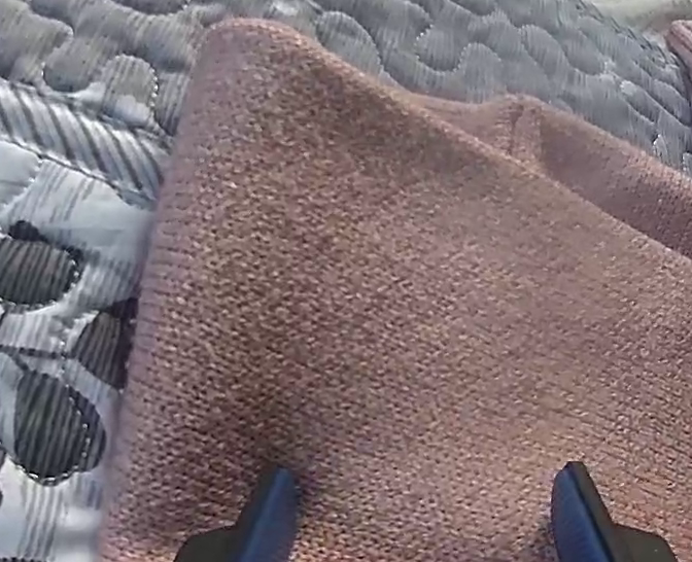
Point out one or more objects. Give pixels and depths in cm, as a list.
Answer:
- pink sweater (422, 334): 13.0 cm

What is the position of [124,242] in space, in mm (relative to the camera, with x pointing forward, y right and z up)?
(132, -49, 9)

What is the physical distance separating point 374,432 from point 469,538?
28 millimetres

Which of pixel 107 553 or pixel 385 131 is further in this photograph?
pixel 385 131

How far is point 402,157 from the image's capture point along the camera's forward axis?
144 mm

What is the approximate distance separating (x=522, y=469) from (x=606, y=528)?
0.03 m

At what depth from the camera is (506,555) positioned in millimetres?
113

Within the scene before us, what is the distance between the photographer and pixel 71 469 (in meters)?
0.11

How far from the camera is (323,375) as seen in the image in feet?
0.39

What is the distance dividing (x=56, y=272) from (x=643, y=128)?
0.682 ft

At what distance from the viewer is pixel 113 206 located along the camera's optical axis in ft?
0.44

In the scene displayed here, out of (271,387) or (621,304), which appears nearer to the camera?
(271,387)

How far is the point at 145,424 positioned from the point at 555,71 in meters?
0.19

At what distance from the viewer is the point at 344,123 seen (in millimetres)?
140

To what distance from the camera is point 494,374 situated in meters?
0.13

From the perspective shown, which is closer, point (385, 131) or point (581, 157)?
point (385, 131)

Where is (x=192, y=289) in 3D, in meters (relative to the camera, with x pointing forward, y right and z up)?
(0.115, -0.029, -0.001)

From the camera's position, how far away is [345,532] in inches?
4.33
